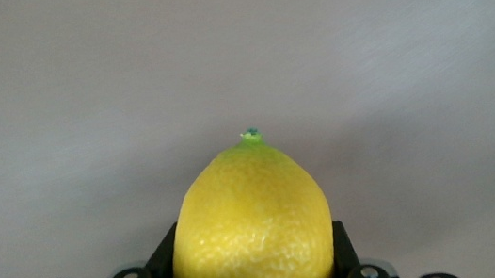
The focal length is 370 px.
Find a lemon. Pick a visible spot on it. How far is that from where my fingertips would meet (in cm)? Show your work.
Where the fingertips would meet: at (258, 235), depth ≈ 16.4 cm
Lemon: at (254, 242), depth ≈ 12.0 cm
Forward = object depth - fingertip depth = 12.0 - 16.4 = -4.4 cm
Right of the fingertips ≈ 0.2 cm
Down from the fingertips ≈ -1.3 cm
Distance = sqrt(forward^2 + right^2 + down^2) = sqrt((-4.4)^2 + 0.2^2 + (-1.3)^2) = 4.6 cm
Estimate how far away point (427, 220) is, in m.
0.22
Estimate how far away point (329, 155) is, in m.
0.23
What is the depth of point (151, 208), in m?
0.25
